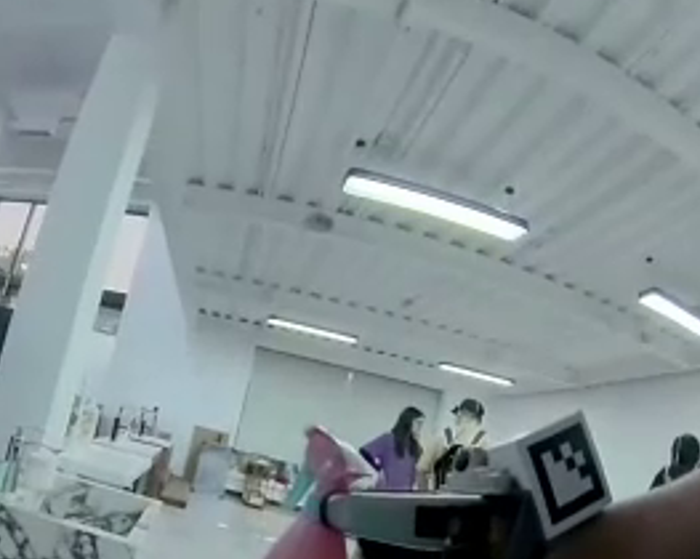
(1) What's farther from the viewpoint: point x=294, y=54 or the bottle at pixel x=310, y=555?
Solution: point x=294, y=54
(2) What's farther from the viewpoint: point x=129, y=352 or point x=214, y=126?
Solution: point x=129, y=352
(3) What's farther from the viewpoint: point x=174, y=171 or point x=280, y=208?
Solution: point x=280, y=208
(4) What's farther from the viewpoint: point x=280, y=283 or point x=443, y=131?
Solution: point x=280, y=283
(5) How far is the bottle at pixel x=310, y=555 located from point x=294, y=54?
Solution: 2.35 m
